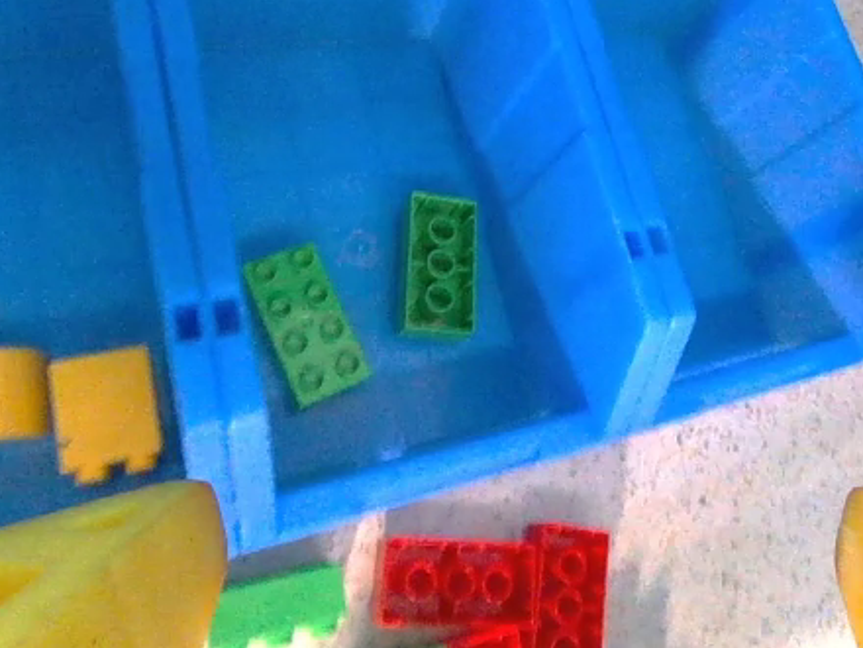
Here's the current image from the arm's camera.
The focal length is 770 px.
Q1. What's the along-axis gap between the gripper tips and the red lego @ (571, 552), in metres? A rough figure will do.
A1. 0.16m

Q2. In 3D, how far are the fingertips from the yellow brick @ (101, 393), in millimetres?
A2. 231mm

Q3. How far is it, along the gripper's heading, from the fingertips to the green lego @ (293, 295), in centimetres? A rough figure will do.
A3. 20cm

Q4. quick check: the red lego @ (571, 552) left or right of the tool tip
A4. Right

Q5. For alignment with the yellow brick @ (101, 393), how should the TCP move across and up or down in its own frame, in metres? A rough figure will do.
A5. 0.15m left; 0.10m down

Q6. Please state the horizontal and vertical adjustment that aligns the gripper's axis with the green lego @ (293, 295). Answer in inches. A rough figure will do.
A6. 4in left; 4in down

